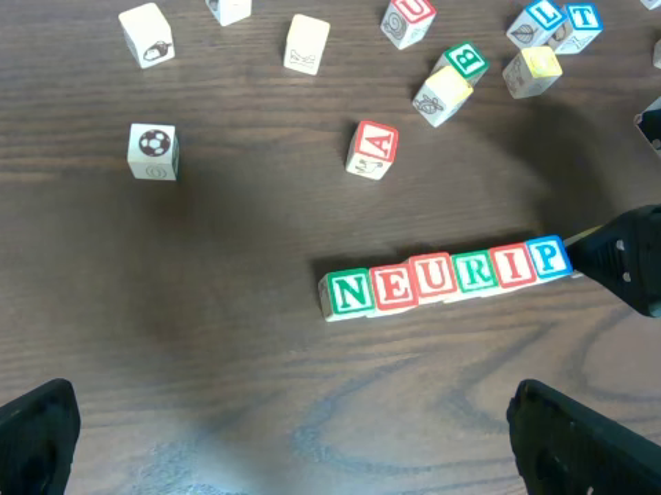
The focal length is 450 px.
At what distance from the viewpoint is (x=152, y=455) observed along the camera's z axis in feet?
0.889

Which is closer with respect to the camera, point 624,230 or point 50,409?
point 50,409

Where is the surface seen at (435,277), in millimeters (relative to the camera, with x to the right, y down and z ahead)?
(71, 20, 315)

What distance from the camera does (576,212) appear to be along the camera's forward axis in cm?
39.1

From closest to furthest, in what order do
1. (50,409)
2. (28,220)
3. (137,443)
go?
(50,409) → (137,443) → (28,220)

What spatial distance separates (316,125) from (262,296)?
0.483 feet

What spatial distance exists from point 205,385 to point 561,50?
0.431 metres

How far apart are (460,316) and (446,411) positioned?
6.9 centimetres

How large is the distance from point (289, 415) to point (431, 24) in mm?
364

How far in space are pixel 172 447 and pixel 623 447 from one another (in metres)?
0.270

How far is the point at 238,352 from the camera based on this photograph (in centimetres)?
30.0

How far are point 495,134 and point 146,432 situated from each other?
0.359m

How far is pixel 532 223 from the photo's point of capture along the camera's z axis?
1.244 ft

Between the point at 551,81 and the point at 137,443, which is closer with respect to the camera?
the point at 137,443

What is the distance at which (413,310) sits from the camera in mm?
336

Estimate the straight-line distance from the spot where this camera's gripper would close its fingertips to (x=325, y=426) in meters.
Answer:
0.221

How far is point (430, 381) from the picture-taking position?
1.060ft

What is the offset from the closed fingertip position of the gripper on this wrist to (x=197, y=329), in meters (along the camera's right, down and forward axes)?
(-0.082, 0.022, 0.205)

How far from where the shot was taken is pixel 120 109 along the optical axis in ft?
1.096

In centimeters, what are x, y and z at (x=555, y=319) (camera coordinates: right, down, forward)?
(17.1, 5.6, 35.8)

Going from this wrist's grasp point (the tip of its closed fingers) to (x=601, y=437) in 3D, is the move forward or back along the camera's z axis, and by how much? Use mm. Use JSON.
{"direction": "back", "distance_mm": 25}

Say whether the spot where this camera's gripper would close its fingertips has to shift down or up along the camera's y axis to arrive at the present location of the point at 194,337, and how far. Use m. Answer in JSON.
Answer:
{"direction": "down", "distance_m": 0.027}

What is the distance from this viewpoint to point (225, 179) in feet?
1.100

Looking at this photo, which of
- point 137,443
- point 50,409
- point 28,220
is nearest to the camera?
point 50,409

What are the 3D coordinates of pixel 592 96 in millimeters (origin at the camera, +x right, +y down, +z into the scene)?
(241, -139, 434)

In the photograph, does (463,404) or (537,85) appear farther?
(537,85)

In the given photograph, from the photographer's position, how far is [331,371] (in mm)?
310
